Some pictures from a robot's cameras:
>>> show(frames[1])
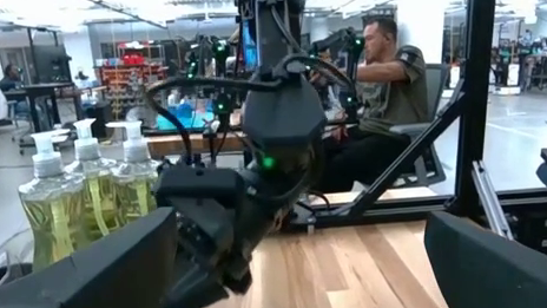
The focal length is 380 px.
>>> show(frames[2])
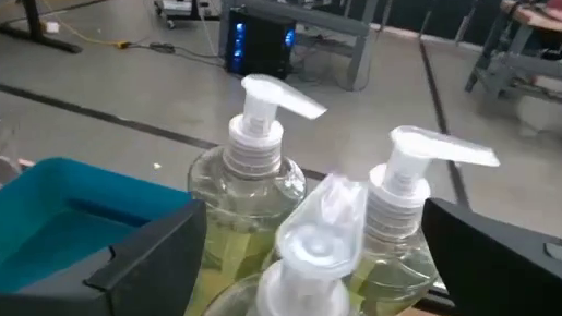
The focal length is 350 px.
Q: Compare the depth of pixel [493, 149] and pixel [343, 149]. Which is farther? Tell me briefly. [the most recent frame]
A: I think pixel [493, 149].
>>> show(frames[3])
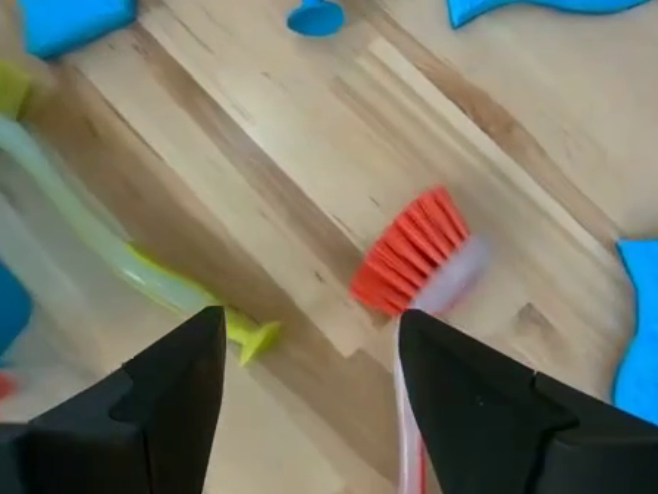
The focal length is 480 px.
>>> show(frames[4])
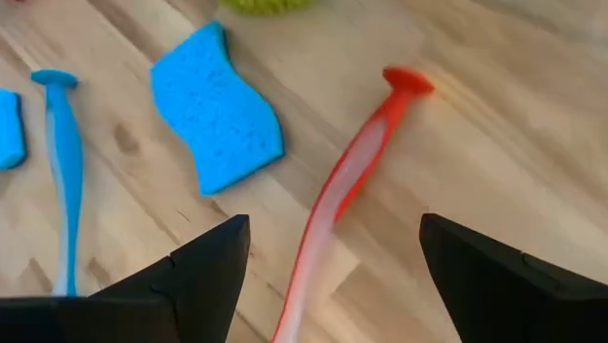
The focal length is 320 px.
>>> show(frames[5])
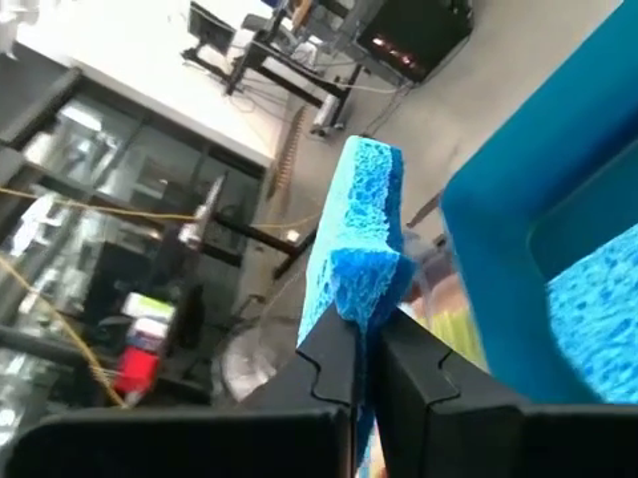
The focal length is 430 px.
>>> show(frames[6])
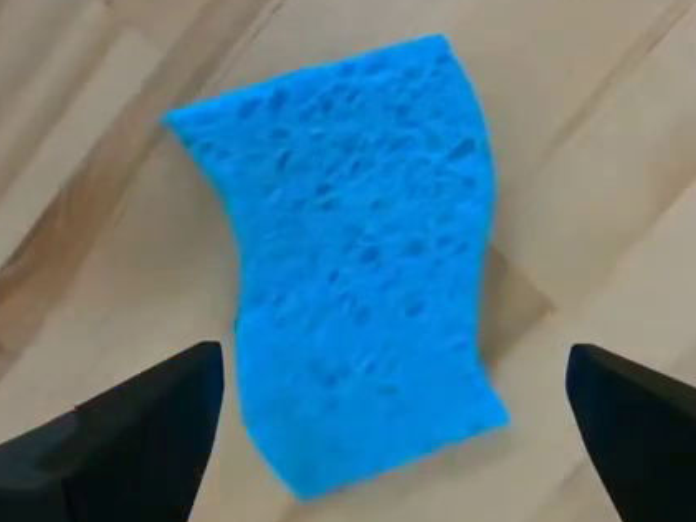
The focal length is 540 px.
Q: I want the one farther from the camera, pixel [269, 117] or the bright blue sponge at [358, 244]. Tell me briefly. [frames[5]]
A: Pixel [269, 117] sits farther back.
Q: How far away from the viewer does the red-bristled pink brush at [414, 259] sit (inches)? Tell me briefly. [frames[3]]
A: Depth: 8.9 inches.
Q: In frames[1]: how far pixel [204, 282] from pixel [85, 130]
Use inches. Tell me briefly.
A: That's roughly 10.4 inches.
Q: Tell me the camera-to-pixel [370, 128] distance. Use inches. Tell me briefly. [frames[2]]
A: Around 95.6 inches.
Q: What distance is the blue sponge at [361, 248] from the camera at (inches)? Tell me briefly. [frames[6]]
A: Somewhere near 5.2 inches.
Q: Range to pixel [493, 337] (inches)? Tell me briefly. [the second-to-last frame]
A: 7.4 inches.
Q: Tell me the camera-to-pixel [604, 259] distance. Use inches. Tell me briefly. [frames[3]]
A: I'd estimate 9.8 inches.
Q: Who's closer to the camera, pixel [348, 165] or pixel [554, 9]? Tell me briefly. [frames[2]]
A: Going with pixel [348, 165].
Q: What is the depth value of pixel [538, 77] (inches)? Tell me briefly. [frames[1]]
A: It's roughly 198.3 inches from the lens.
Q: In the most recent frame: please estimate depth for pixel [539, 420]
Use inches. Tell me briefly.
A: 6.9 inches or so.
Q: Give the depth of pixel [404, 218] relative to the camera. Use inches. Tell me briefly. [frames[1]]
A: Roughly 28.7 inches from the viewpoint.
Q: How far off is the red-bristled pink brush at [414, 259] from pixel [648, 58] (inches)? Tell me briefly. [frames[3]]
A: roughly 6.2 inches
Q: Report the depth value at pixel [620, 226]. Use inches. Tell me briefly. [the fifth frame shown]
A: Pixel [620, 226] sits about 8.7 inches away.
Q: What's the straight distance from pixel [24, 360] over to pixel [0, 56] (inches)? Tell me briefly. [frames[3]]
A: My estimate is 7.4 inches.
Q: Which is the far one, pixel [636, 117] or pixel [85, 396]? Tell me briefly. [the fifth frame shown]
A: Pixel [85, 396], by depth.
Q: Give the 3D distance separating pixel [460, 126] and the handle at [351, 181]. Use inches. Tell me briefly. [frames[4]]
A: Just about 2.7 inches.
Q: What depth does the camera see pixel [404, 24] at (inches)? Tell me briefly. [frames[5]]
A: Depth: 92.3 inches.
